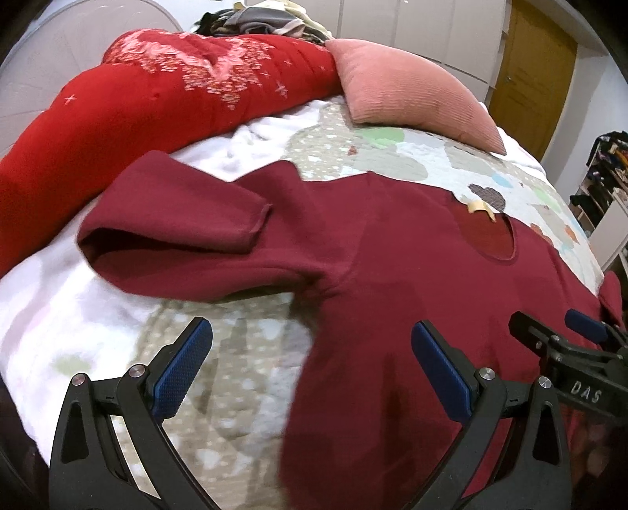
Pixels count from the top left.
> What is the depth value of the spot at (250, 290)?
Roughly 169 millimeters from the viewpoint.
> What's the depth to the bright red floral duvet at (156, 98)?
I'd estimate 205 millimeters.
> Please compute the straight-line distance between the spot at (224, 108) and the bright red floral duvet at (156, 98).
That's roughly 115 millimeters.
